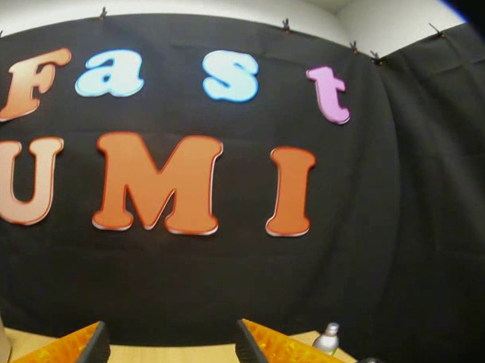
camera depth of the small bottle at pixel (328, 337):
43.2 centimeters
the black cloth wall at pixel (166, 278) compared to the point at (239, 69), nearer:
the black cloth wall at pixel (166, 278)
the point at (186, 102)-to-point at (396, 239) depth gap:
16.2 centimeters
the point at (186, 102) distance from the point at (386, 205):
82.8 centimeters
